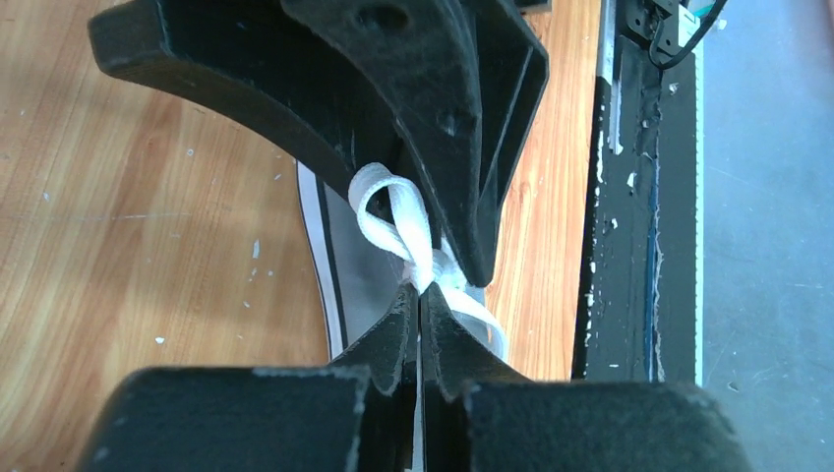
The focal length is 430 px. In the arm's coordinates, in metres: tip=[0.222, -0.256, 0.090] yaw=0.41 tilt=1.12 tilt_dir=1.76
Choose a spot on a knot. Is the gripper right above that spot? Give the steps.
Knot: at (403, 238)
Spot straight below the gripper: (374, 296)
Offset right in the image ~ -0.015 m (as if seen from straight overhead; perspective puts the point's pixel right of the landing spot)
Offset up in the image ~ 0.013 m
Image right, in the arm's axes = (cos(yaw), sin(yaw)) = (cos(0.41), sin(0.41)) = (0.917, 0.399)
Image up, in the arm's axes = (-sin(yaw), cos(yaw)) = (-0.399, 0.917)
Move = offset right * image right + offset up * image up = -0.015 * (0.917, 0.399) + 0.013 * (-0.399, 0.917) = (-0.019, 0.006) m
New position = tip + move = (0.222, -0.256) + (-0.019, 0.006) = (0.203, -0.250) m
Length of the move = sqrt((-0.019)**2 + 0.006**2) = 0.01992 m
Lined up (within 0.02 m)? 0.01992 < 0.02, so yes
